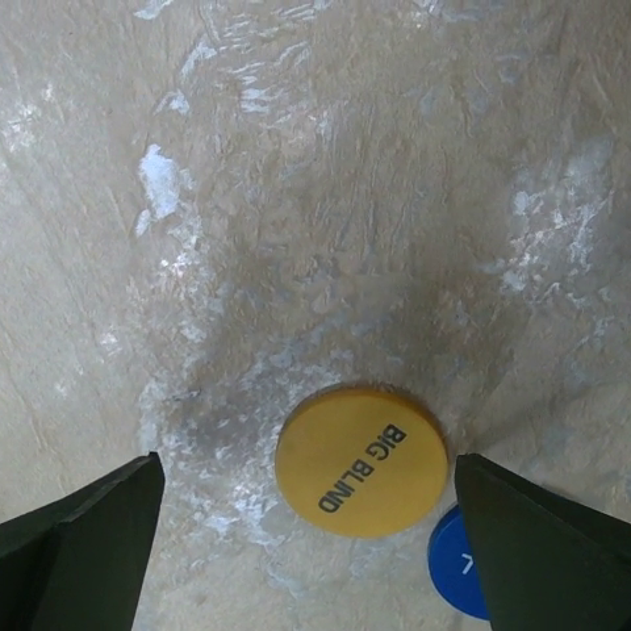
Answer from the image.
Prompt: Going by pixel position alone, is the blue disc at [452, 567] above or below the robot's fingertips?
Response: below

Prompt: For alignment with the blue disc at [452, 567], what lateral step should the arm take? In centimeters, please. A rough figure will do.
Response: 4 right

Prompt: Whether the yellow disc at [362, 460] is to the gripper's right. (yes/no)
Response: yes

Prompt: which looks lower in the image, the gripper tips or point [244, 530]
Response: point [244, 530]

